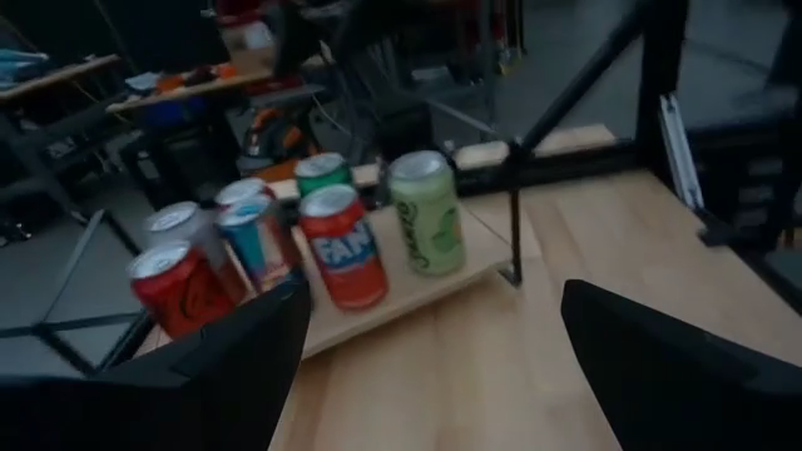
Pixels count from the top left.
Question: How wide should I open the fingers to get around the green beverage can at pixel (421, 176), in inches? Leave out the unit.
Answer: 2.3

Question: Need to know how long the green beverage can at pixel (421, 176) is before moving on. Measure in inches. Leave out the unit.
Answer: 5.2

Question: From the camera, how far is the green beverage can at pixel (421, 176), in inches? Leave out the unit.
Answer: 15.2

